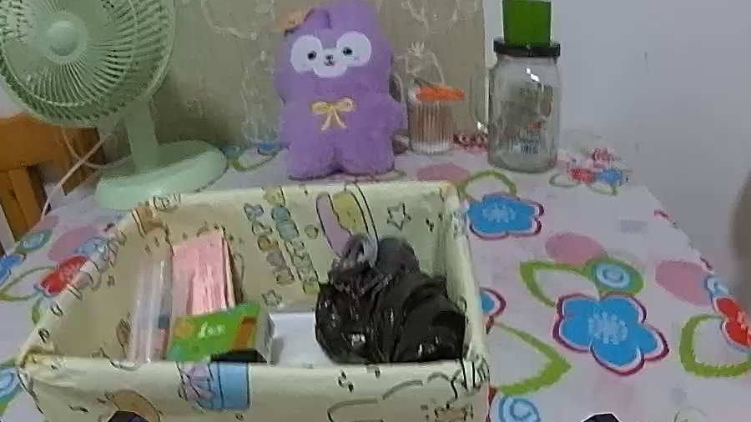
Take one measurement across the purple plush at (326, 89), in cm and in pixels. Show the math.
Physical size ≈ 12.2 cm
Opposite edges: (280, 95), (388, 82)
Apparent size = √((388 - 280)² + (95 - 82)²) = 109 px
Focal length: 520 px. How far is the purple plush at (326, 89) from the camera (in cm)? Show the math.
Depth = focal length × physical size / apparent size = 520 × 12.2 / 109 = 58.2 cm
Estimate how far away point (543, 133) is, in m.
0.510
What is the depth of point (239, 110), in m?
0.668
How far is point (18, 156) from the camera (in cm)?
67.6
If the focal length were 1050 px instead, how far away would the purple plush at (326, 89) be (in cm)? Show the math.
Depth = focal length × physical size / apparent size = 1050 × 12.2 / 109 = 117.5 cm
